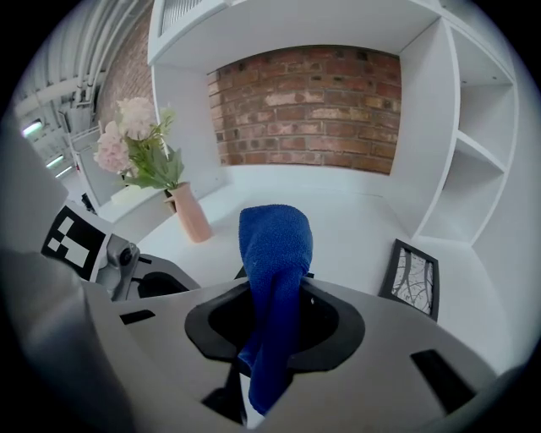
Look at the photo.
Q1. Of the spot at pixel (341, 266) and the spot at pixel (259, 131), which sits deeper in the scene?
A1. The spot at pixel (259, 131).

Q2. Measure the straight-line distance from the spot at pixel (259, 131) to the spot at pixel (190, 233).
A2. Straight line: 0.474 m.

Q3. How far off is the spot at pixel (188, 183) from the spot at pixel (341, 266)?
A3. My estimate is 0.320 m.

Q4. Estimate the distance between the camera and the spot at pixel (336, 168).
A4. Roughly 0.405 m.

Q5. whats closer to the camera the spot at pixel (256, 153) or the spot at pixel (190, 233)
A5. The spot at pixel (190, 233), it seems.

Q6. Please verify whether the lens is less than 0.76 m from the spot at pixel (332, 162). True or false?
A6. True.

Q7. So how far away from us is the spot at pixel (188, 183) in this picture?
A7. 0.216 m or so.

